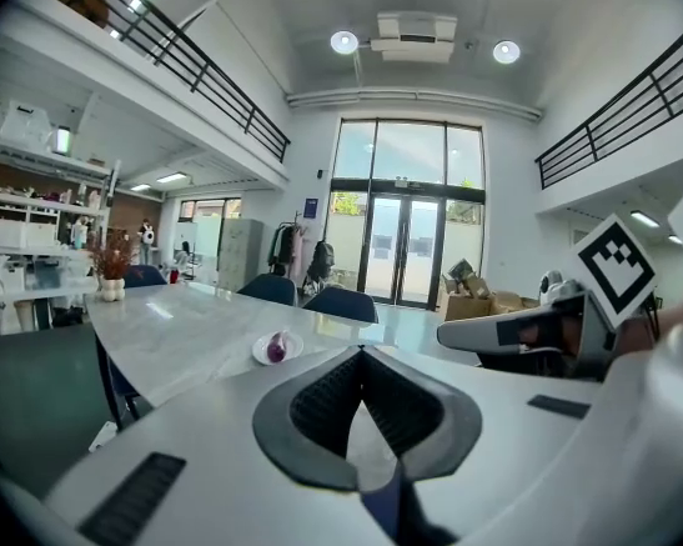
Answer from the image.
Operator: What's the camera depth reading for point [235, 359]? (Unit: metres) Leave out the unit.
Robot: 0.41
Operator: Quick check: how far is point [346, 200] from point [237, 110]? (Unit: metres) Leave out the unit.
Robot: 2.90
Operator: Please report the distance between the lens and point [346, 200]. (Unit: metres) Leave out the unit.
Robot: 4.12
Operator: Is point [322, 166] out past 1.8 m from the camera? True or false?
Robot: True.
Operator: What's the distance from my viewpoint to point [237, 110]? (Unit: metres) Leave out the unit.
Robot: 2.53
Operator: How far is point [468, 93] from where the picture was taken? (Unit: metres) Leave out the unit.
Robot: 2.56
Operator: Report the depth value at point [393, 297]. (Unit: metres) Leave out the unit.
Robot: 3.99
